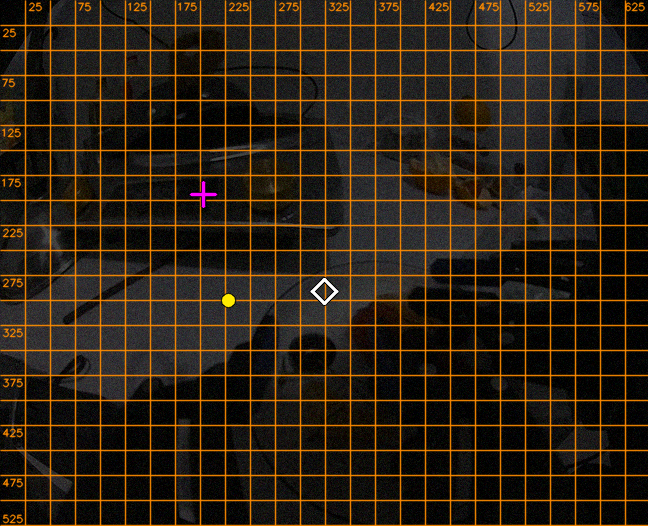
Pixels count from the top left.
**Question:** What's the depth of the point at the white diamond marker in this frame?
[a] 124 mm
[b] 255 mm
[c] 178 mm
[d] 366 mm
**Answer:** c

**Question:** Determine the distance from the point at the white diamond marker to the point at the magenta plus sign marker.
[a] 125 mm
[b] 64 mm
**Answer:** a

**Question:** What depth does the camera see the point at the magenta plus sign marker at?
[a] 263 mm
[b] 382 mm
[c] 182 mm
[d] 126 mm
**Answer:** c

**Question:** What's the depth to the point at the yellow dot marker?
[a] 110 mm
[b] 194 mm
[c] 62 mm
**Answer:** b

